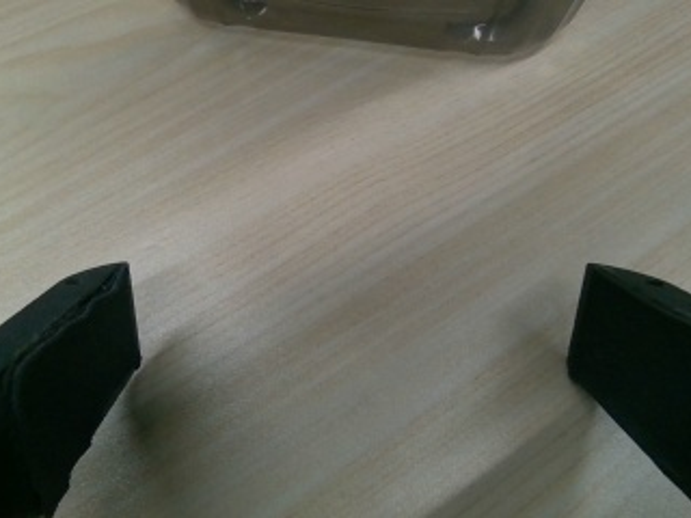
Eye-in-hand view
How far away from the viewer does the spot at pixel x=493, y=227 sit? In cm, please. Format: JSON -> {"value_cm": 12.3}
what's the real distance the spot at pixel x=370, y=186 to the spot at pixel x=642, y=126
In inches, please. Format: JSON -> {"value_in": 3.2}
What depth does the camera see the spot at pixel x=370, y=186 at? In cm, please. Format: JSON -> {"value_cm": 12.7}
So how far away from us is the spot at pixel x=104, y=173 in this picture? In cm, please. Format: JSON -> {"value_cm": 12.5}
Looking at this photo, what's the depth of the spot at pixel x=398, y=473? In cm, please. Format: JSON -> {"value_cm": 9.7}
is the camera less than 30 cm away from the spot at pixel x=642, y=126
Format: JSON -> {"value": true}
